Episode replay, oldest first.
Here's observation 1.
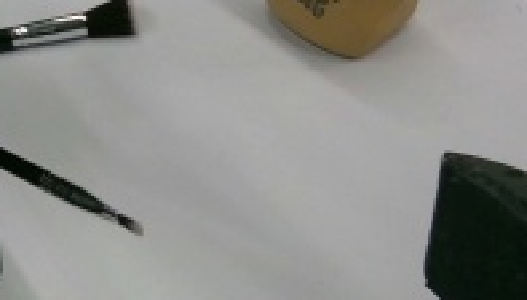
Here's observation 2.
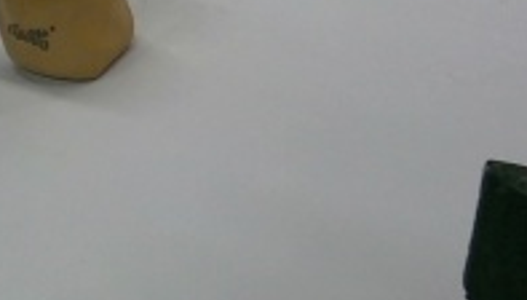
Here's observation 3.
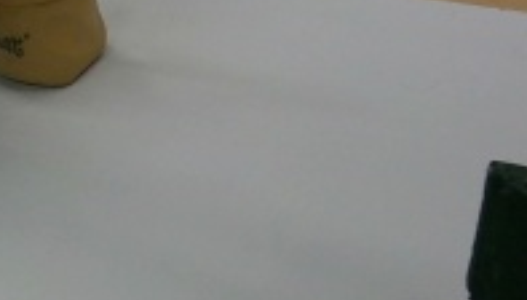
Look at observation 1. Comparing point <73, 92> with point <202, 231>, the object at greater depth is point <73, 92>.
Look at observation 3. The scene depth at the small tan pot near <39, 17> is 32.2 centimetres.
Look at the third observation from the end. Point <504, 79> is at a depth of 33.1 centimetres.
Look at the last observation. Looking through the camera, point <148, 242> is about 25.6 centimetres away.
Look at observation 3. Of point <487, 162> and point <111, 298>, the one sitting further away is point <487, 162>.
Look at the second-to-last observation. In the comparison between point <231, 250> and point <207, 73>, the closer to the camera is point <231, 250>.
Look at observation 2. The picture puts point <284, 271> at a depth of 23.6 centimetres.
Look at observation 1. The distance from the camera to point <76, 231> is 25.7 centimetres.
